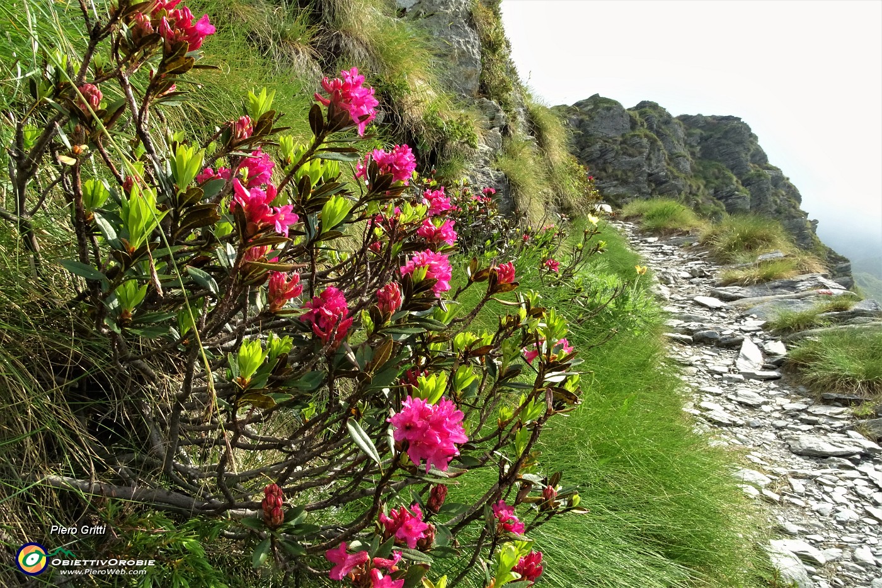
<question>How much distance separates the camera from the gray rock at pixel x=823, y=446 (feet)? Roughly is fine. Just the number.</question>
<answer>6</answer>
